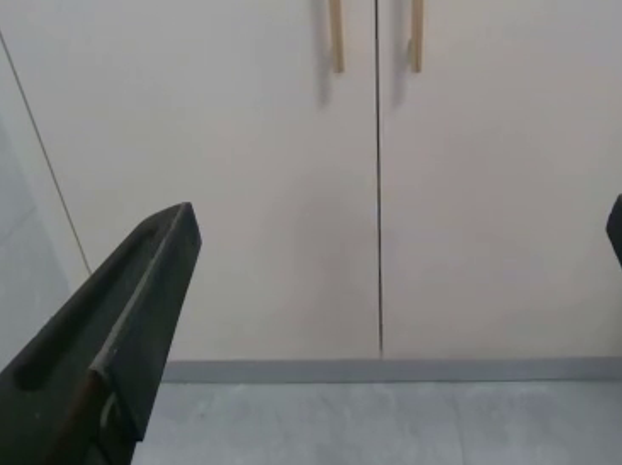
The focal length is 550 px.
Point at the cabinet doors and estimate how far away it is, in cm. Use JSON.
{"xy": [367, 84], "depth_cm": 59.9}
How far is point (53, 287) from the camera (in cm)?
71.9
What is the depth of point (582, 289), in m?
0.779
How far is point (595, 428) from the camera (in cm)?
88.6
